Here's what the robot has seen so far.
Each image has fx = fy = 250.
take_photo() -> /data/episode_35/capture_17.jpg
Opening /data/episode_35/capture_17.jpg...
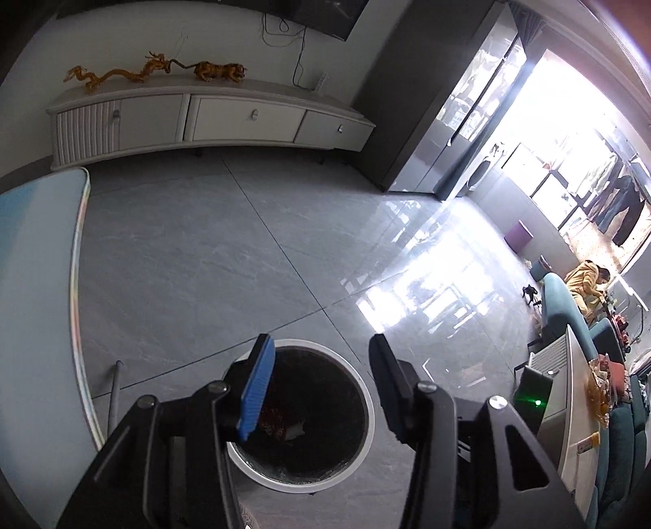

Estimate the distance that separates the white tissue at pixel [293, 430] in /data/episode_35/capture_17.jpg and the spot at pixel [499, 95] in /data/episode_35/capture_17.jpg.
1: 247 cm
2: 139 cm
1
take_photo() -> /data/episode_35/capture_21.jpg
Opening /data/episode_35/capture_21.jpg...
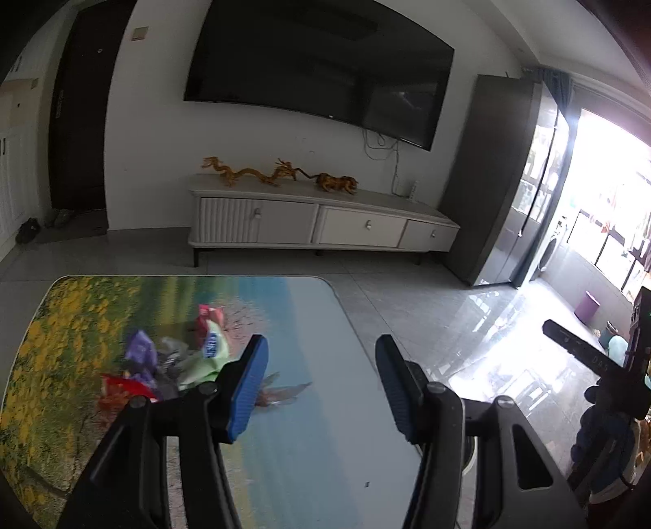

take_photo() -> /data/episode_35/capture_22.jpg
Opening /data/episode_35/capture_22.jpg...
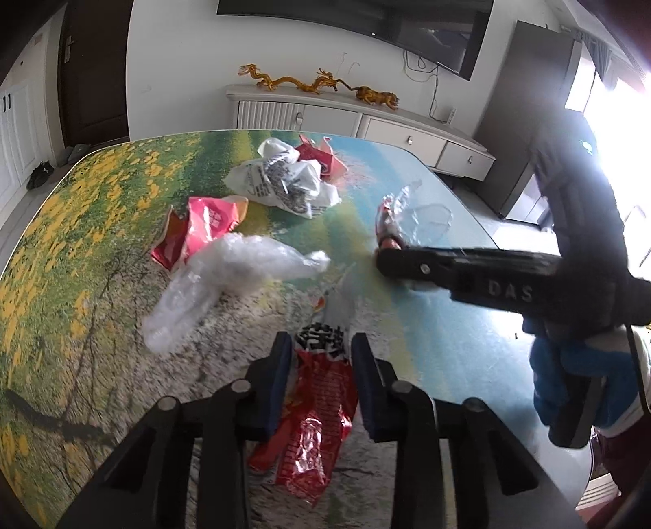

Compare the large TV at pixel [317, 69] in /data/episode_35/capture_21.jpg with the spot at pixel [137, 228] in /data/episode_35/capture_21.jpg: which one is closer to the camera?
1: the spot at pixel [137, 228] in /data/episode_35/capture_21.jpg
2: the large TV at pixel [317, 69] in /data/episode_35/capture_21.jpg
2
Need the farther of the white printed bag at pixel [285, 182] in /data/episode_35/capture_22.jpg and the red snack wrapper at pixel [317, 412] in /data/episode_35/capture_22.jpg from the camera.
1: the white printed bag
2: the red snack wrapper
1
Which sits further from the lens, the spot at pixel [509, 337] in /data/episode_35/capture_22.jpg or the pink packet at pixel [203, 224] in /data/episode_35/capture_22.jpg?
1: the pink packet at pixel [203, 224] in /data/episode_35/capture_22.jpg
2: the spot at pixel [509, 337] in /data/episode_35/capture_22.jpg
2
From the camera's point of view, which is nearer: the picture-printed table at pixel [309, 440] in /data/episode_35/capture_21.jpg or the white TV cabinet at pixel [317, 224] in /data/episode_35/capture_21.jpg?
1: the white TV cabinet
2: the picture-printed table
2
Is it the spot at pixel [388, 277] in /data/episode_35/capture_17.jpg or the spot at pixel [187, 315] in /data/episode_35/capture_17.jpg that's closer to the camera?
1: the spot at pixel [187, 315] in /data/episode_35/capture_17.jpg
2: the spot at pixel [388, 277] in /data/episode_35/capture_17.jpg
1
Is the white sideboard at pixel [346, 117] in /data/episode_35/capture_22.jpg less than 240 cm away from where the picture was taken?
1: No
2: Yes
2
